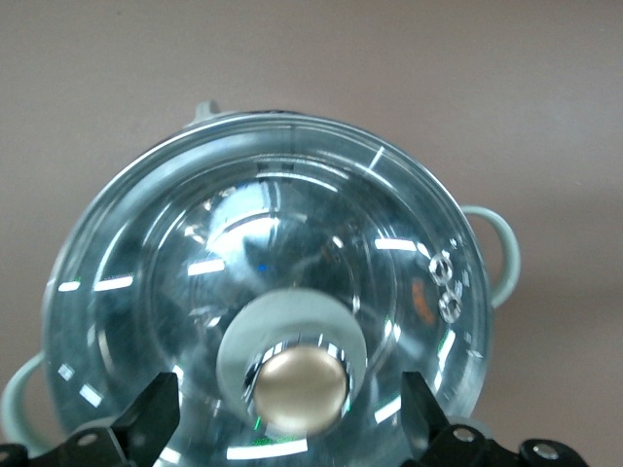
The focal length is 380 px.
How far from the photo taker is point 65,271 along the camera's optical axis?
18.8cm

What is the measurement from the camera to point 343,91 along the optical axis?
1.085ft

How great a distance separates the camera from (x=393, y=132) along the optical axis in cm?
34.1

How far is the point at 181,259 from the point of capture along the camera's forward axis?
8.63 inches

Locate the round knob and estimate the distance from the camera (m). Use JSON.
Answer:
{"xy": [298, 390], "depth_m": 0.155}

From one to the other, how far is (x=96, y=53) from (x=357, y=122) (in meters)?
0.221

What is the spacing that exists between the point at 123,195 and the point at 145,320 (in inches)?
2.98

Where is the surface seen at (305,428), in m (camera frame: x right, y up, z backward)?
(-0.004, -0.080, -0.156)

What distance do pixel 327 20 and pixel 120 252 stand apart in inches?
10.10

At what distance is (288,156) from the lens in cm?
20.6

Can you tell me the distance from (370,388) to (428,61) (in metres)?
0.282

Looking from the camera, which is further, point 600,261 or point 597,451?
point 597,451

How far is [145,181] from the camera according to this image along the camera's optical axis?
0.191 metres

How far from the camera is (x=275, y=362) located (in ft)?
0.504

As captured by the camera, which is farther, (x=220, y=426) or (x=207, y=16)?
(x=207, y=16)

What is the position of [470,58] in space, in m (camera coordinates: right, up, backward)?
(0.143, 0.164, -0.344)

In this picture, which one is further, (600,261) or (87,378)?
(600,261)

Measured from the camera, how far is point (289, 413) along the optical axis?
0.509 feet
